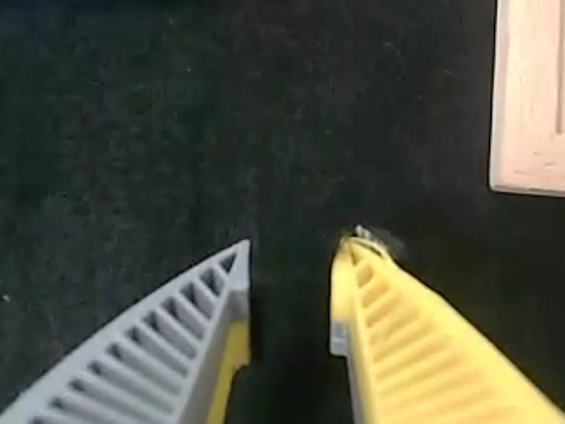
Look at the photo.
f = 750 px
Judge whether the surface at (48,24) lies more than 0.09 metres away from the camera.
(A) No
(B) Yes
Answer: B
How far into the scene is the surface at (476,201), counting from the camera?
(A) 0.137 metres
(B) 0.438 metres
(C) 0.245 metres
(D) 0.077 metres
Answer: A
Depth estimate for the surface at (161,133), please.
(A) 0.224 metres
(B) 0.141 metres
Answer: B
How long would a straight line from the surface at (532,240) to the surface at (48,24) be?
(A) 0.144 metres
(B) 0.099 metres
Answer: B
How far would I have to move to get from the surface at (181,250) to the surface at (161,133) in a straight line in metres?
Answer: 0.022 metres
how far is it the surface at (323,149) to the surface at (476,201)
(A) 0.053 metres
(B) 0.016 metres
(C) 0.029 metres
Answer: C
